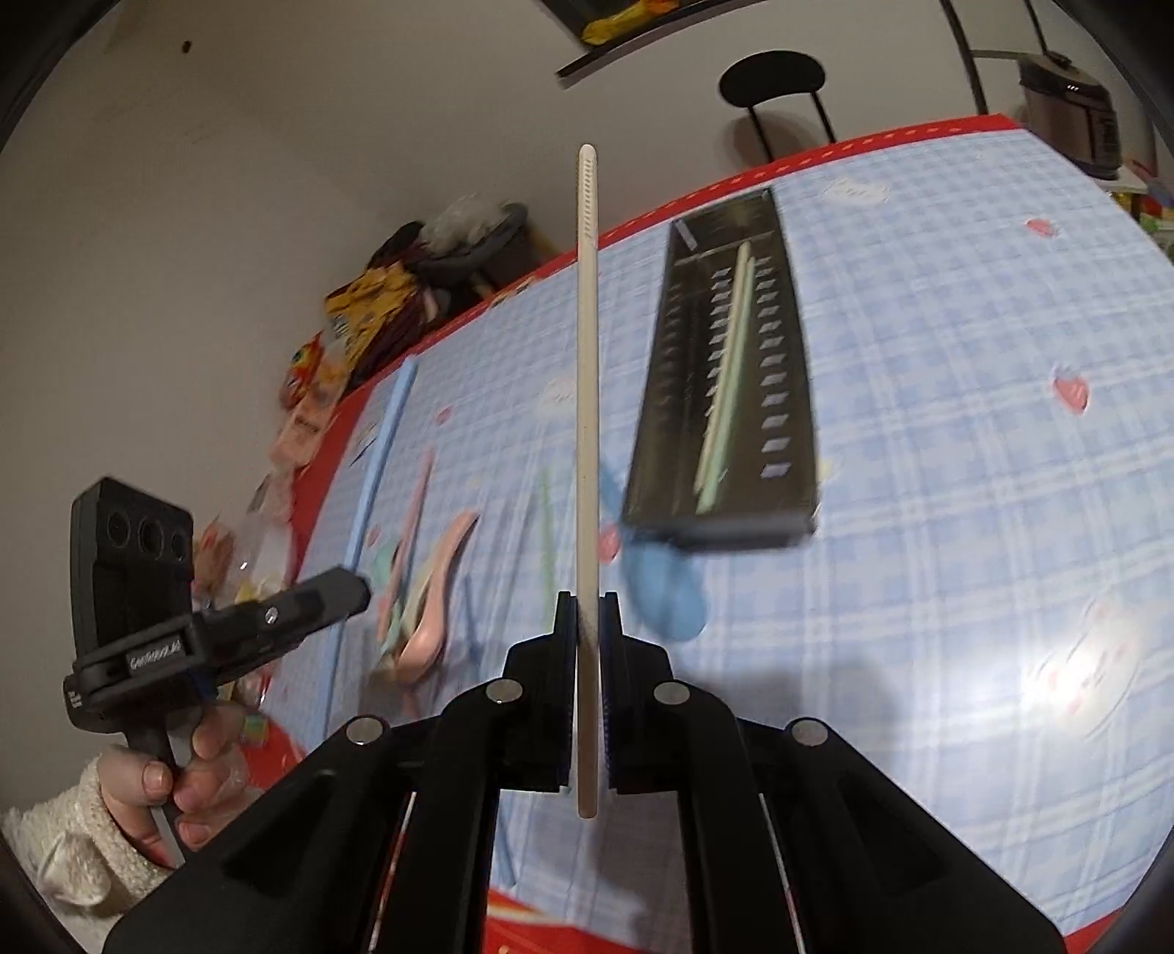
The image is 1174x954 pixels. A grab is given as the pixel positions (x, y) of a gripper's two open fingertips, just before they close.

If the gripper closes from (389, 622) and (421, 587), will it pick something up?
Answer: Yes

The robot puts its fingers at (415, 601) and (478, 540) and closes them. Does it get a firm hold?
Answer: Yes

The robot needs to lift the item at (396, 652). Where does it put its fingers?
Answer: [[406, 568], [461, 576]]

